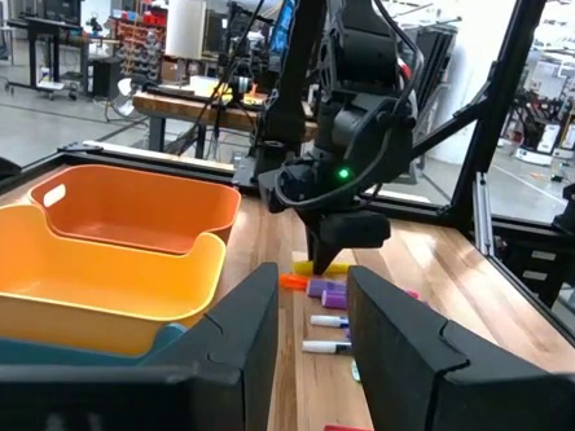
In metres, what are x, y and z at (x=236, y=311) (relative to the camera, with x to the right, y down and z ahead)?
(-0.009, 0.018, 0.077)

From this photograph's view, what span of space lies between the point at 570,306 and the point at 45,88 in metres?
4.784

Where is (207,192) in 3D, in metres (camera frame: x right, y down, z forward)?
(-0.104, -0.030, 0.544)

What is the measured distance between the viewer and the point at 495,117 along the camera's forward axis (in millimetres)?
753

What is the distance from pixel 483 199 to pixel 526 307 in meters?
0.258

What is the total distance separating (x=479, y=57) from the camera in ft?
13.101

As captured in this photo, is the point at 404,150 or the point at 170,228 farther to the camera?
the point at 170,228

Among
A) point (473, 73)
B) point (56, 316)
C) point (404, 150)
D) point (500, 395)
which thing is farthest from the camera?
point (473, 73)

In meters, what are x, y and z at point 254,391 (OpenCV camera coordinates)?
(-0.005, 0.027, 0.065)

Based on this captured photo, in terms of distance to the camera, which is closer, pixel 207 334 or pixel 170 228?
pixel 207 334

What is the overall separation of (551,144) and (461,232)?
413.0 centimetres

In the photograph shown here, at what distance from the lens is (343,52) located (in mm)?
405

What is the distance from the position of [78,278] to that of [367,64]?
35.8 cm

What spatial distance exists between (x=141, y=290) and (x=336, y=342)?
0.201 m

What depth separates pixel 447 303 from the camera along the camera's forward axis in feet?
1.737

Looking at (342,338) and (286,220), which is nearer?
(342,338)

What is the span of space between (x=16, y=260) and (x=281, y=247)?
322 mm

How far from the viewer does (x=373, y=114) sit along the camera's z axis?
378mm

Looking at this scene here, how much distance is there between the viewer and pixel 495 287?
592 mm

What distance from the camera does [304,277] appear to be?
1.689ft

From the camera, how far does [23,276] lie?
0.404m

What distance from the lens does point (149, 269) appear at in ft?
1.352

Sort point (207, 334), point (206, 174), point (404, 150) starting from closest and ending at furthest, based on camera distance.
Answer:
1. point (207, 334)
2. point (404, 150)
3. point (206, 174)
